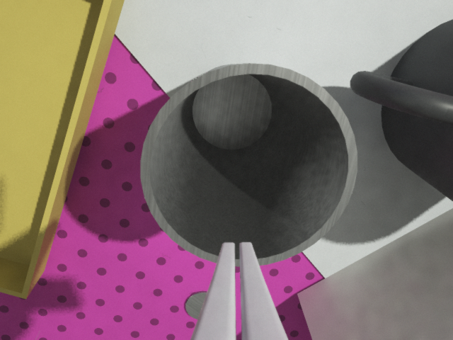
<question>The spot at 156,206 — how far ahead of the fingertips along the approach axis?</question>
<answer>about 4.4 centimetres</answer>
<question>Measure the gap from the fingertips to the cup at 249,163.</question>
<answer>about 12.3 centimetres</answer>
<question>In gripper-forward terms, how far away is the spot at 264,137 from the tips?</question>
<answer>about 13.1 centimetres</answer>
<question>Is the spot at 264,137 on the gripper's line, within 2 centimetres? Write 1 for yes and 0 for no.</question>
<answer>0</answer>
